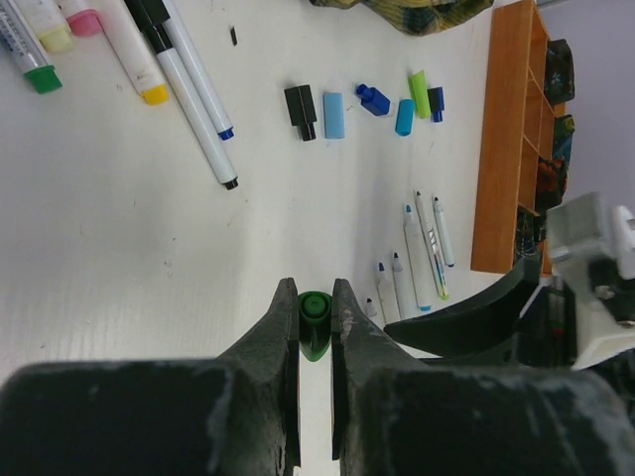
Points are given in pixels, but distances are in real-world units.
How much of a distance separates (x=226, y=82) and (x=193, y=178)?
0.057 meters

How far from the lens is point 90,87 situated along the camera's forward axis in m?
0.158

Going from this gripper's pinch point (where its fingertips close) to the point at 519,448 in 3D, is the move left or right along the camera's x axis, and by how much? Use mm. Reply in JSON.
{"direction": "right", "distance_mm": 18}

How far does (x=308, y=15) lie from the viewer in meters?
0.251

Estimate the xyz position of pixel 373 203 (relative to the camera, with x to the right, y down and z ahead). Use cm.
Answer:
(4.1, -2.8, 31.8)

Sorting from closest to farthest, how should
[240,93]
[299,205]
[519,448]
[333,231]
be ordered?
[519,448] < [240,93] < [299,205] < [333,231]

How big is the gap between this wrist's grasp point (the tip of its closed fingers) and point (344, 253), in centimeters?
14.5

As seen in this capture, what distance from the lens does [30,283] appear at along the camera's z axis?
14.6 centimetres

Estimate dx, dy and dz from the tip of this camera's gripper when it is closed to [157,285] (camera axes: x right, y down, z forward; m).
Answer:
(-0.077, 0.004, 0.035)

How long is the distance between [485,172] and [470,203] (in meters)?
0.048

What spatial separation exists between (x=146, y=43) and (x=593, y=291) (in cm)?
22.3

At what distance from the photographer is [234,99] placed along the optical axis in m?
0.212

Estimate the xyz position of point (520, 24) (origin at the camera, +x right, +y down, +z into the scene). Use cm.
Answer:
(24.6, -26.6, 47.8)

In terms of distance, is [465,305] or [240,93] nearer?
[240,93]

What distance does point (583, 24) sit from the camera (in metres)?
0.678

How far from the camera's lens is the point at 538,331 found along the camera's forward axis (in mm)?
202

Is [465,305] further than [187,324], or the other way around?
[465,305]

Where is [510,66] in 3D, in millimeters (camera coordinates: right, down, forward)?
(235, -214, 482)

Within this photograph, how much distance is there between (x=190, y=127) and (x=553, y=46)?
563mm

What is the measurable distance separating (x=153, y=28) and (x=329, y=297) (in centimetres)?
14.1

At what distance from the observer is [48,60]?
0.142 metres

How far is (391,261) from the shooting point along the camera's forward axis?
1.133 feet

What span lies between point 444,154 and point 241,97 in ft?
0.875

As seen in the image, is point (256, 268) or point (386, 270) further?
point (386, 270)

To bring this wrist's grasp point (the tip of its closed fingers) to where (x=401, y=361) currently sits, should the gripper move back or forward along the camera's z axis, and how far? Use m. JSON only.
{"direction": "back", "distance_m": 0.073}

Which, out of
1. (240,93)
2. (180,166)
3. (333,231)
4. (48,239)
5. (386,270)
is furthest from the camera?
(386,270)

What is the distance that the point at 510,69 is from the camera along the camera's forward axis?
48.2 cm
